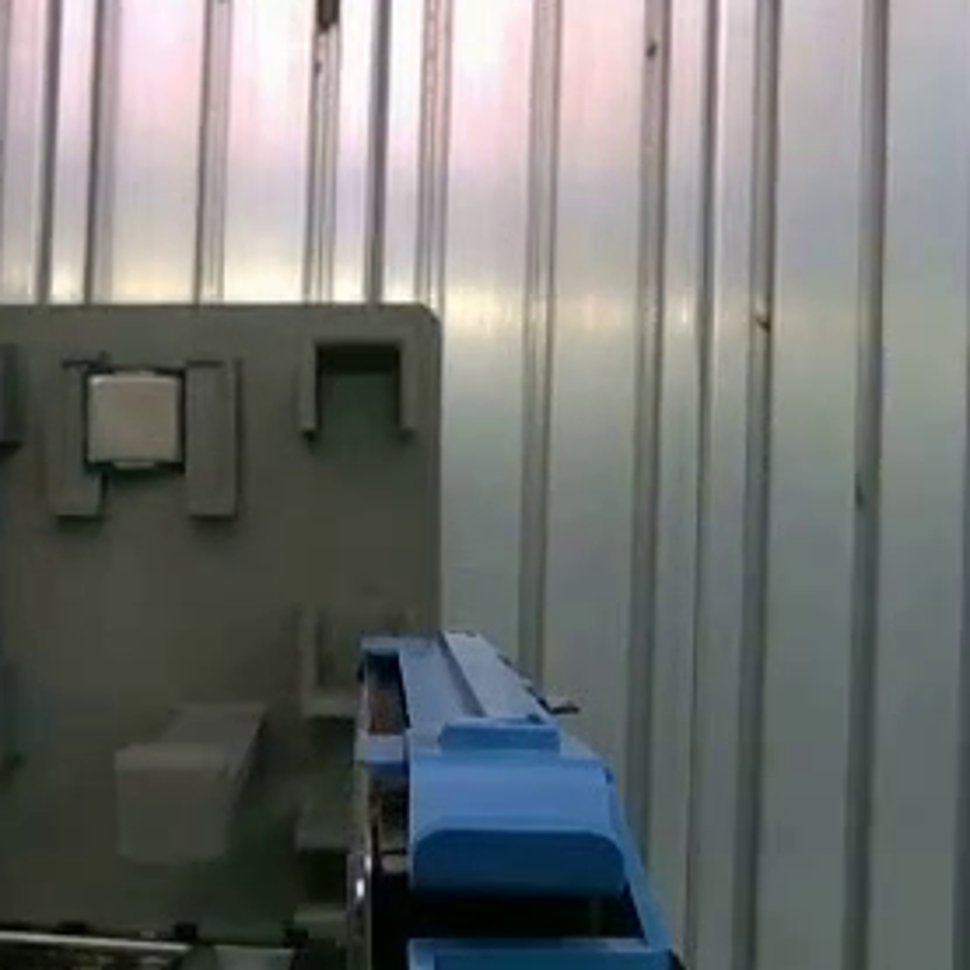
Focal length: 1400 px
If you nudge a selection box from the disk to the small square silver chip at pixel (131, 425) on this image using arrow keys, do you press left or right?
Answer:
left
Approaching the small square silver chip at pixel (131, 425) to sweep it over to the disk: come at it from the left or right, in camera terms?
Answer:
left
Scanning the photo bottom row first and moving up, which gets encountered later, the disk or the small square silver chip at pixel (131, 425)?
Answer:
the small square silver chip
